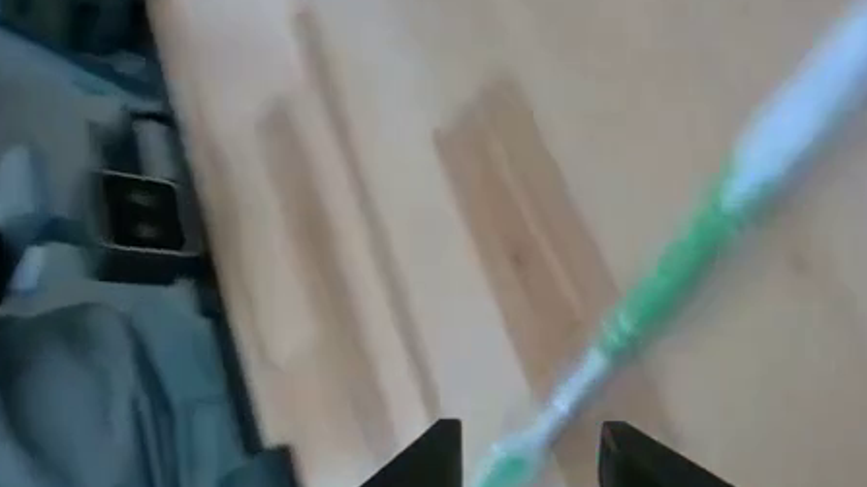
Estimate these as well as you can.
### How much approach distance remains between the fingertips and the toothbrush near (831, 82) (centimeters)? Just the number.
5.9

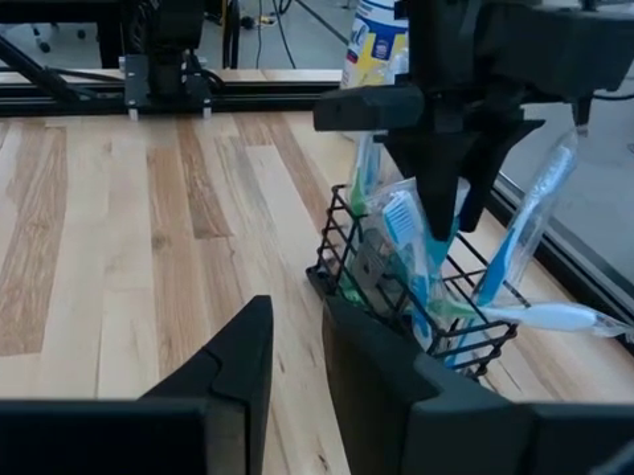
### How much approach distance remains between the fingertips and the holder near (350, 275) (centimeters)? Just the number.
21.4

